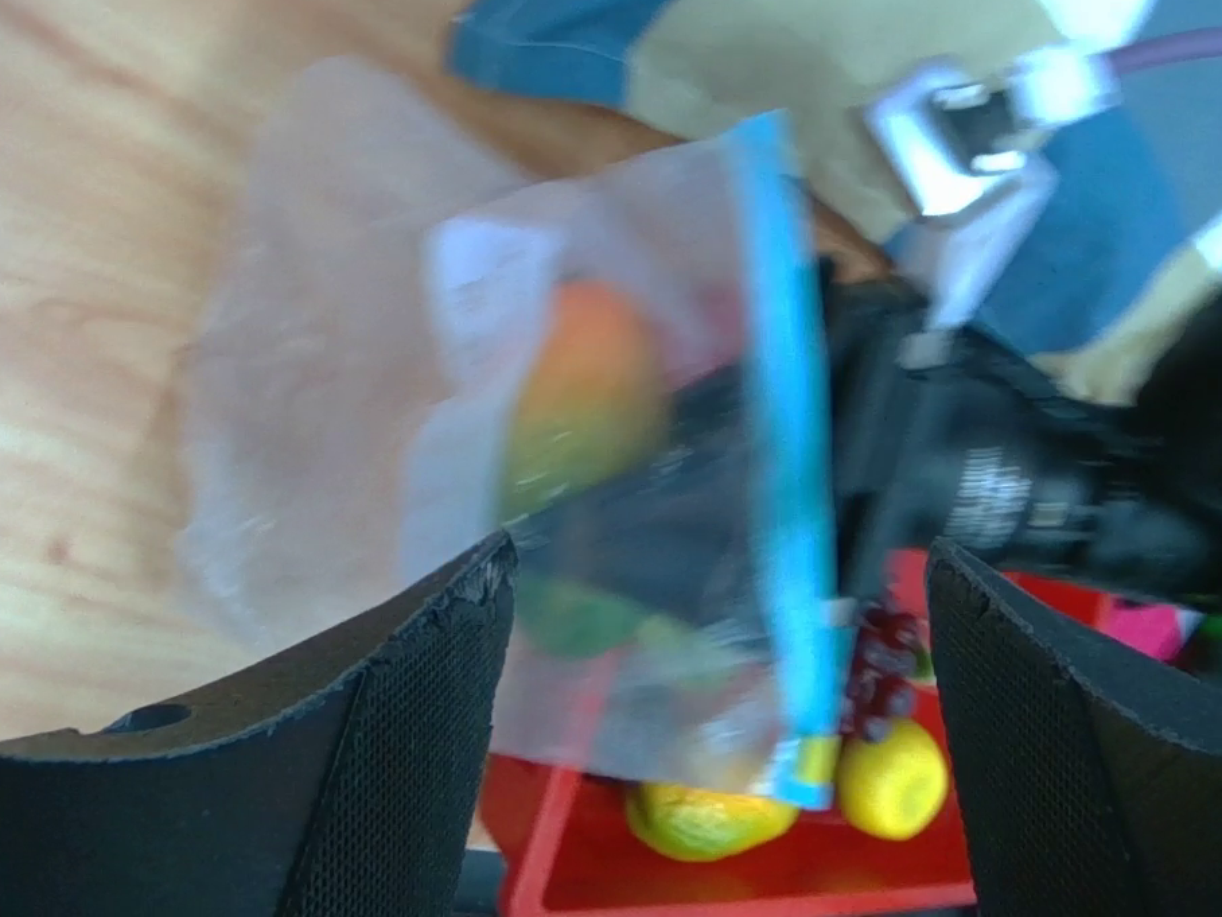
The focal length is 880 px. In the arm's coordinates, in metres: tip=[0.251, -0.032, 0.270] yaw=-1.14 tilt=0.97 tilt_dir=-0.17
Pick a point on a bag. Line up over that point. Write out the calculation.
Bag: at (357, 412)
Spot straight below the gripper: (310, 420)
Error right in the image ~ 0.019 m
Error up in the image ~ 0.002 m
Image right, in the arm's axes = (cos(yaw), sin(yaw)) = (cos(-1.14), sin(-1.14)) = (0.418, -0.909)
Image up, in the arm's axes = (-sin(yaw), cos(yaw)) = (0.909, 0.418)
Move = error right * image right + error up * image up = 0.019 * (0.418, -0.909) + 0.002 * (0.909, 0.418) = (0.010, -0.016) m
Target = tip + move = (0.251, -0.032) + (0.010, -0.016) = (0.261, -0.048) m
Distance to move = sqrt(0.010**2 + (-0.016)**2) = 0.019 m
Lined up already (within 0.02 m)? 0.019 < 0.02, so yes
